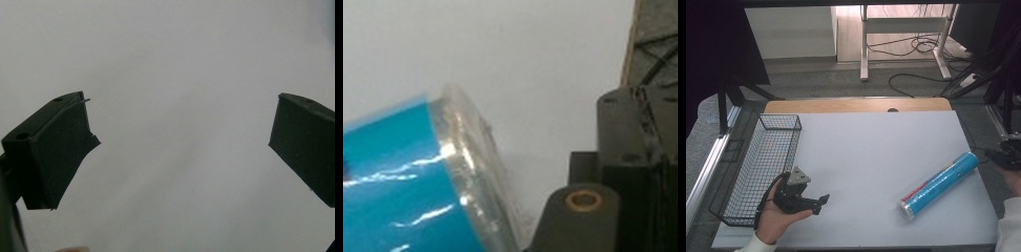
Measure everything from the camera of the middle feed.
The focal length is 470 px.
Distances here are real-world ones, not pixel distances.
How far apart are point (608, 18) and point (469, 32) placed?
0.189 ft

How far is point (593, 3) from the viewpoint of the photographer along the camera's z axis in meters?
0.191

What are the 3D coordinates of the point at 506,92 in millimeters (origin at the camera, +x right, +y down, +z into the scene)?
(-1, -13, 182)

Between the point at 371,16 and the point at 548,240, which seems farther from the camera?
the point at 371,16

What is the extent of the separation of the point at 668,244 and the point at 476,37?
13.7 centimetres

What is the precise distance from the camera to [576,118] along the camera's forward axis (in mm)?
172

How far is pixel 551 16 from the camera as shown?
7.58 inches

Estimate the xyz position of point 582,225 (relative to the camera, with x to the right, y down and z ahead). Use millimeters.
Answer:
(10, 14, 66)

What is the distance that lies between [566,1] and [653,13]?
81.7cm

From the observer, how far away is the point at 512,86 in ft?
0.599

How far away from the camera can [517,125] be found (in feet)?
0.577

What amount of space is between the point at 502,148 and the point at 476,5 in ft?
0.219

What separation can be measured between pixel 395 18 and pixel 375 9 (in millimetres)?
10

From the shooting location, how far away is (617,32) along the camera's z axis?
0.602 ft

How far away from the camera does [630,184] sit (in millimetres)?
78

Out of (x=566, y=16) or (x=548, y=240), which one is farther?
(x=566, y=16)

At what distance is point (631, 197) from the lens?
0.078 m

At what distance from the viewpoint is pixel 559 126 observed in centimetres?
17.2

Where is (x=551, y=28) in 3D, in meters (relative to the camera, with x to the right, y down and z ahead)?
(0.017, -0.040, 0.190)
